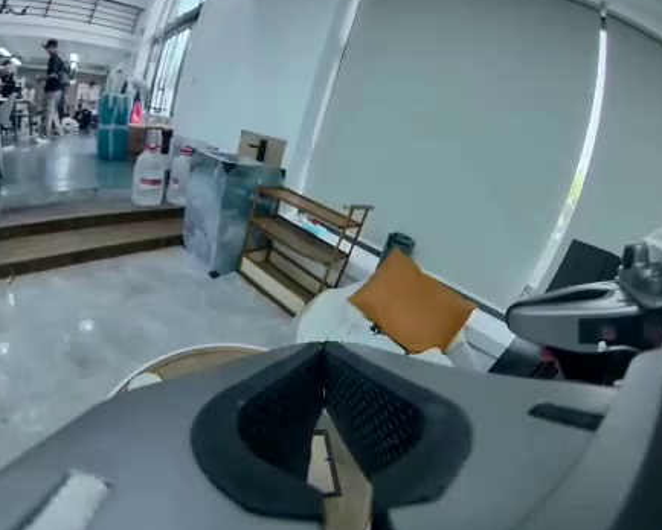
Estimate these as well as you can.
The distance between the camera and point (189, 338) comes out to 3.4 ft.
Of the two, point (221, 114) and point (513, 227), the one nearest the camera is point (513, 227).
In camera coordinates, point (409, 124) has a depth of 4.2 ft.
Point (157, 220) and point (221, 114) are 4.0 ft apart.
The distance from the camera to point (501, 299) is 4.2 ft.
